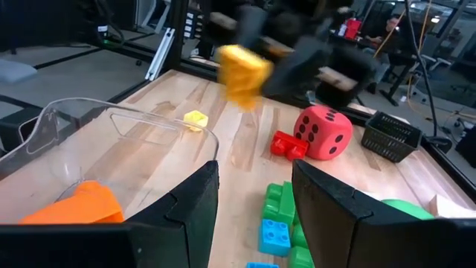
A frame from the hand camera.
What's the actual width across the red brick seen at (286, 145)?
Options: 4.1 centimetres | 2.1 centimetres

4.1 centimetres

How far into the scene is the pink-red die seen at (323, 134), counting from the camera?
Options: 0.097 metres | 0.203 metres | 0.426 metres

0.426 metres

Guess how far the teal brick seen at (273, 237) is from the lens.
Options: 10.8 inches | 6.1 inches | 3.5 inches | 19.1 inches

10.8 inches

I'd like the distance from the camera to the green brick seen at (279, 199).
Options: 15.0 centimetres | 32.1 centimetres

32.1 centimetres

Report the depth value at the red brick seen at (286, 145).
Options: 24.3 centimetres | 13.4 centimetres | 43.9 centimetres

43.9 centimetres

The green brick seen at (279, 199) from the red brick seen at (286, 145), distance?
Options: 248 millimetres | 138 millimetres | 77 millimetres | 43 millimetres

138 millimetres

